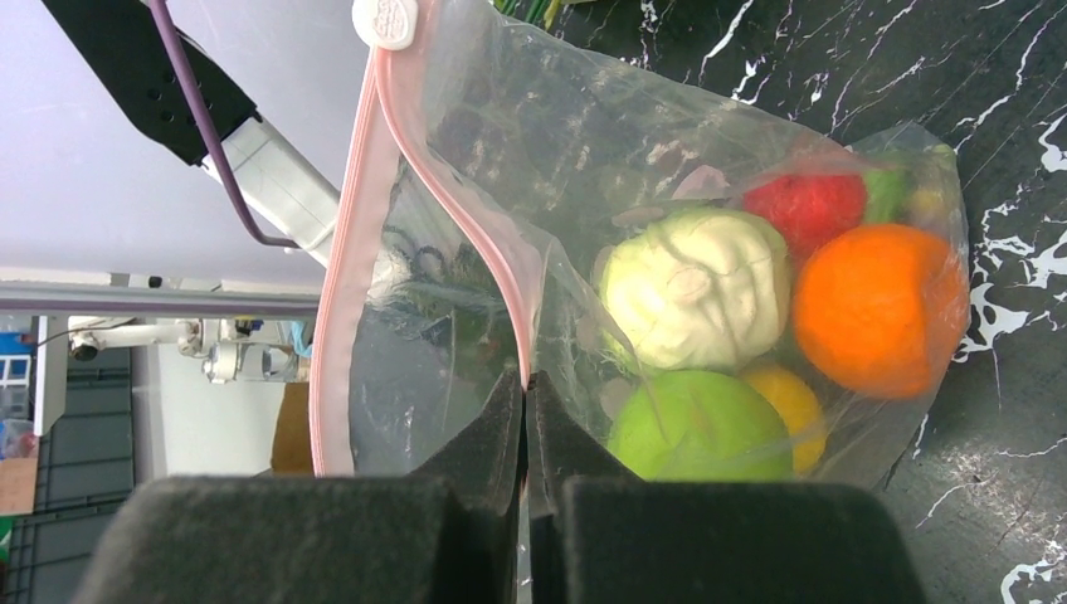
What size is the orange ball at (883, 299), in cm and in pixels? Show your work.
True size ≈ 8.2 cm
Edge pixels: (841, 384), (918, 230)
Apparent size = √((918 − 841)² + (384 − 230)²) = 172 px
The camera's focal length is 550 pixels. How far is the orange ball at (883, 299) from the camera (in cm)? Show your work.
Depth = focal length × true size ÷ apparent size = 550 × 8.2 ÷ 172 = 26.2 cm
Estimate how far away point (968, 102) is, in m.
0.296
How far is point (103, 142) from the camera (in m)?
0.613
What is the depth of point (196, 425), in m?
2.314
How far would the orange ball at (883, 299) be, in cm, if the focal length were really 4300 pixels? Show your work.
Depth = focal length × true size ÷ apparent size = 4300 × 8.2 ÷ 172 = 205.0 cm
